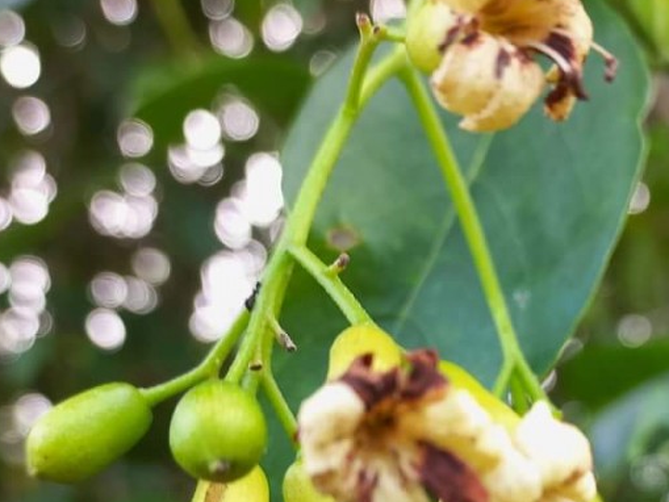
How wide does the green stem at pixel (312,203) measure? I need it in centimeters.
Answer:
0.2 centimetres
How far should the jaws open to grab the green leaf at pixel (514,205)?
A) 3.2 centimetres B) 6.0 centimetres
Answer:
A) 3.2 centimetres
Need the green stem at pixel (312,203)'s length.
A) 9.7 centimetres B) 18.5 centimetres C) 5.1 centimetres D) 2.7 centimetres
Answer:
D) 2.7 centimetres
